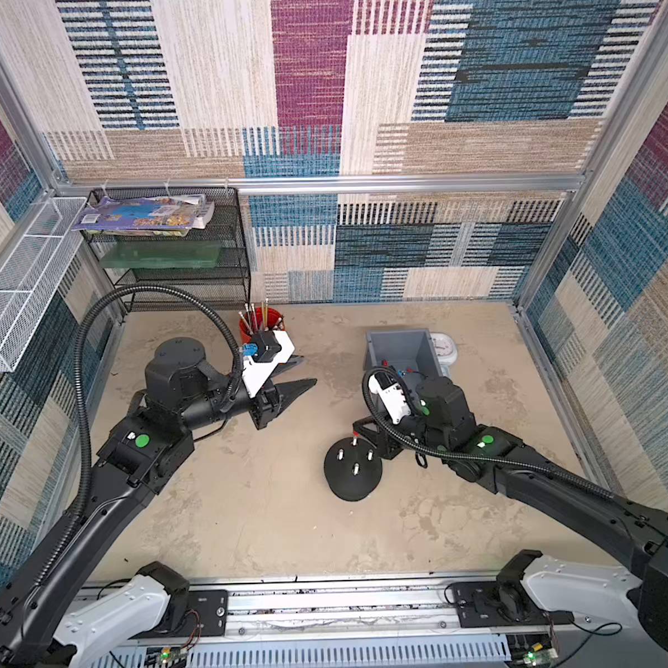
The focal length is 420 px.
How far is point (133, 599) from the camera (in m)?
0.588
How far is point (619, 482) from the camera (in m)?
0.908
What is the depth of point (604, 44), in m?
0.772
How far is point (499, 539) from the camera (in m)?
0.829
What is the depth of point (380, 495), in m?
0.883
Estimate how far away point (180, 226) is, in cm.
80.8
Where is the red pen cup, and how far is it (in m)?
(260, 320), 1.022 m
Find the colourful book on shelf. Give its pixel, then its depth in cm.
(176, 215), 83.1 cm
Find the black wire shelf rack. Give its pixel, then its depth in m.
(197, 266), 0.957 m
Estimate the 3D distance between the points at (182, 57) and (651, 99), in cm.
88.1
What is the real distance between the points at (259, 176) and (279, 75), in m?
0.213
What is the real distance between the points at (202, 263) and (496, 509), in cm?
82.0
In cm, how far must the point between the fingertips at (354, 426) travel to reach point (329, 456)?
10.8
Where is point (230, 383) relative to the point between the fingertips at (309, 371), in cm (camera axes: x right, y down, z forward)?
-10.4, 1.2, -6.9
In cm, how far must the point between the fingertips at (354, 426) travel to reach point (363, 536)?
22.8
